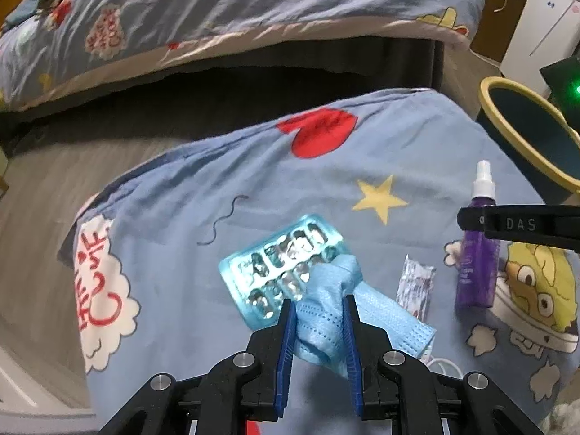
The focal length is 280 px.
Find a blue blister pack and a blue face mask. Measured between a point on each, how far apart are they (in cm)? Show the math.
Blue blister pack: pixel (271, 271), depth ≈ 21.0 cm
Blue face mask: pixel (319, 344), depth ≈ 10.8 cm
Gap across the image ≈ 4.1 cm
Depth gap = 21.0 - 10.8 = 10.2 cm
Distance = √(gap across the image² + depth gap²) = √(4.1² + 10.2²) = 11.0 cm
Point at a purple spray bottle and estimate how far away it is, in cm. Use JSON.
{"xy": [478, 259], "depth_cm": 19.0}
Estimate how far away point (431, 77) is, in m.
0.48
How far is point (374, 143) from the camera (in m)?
0.29
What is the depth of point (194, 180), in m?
0.25
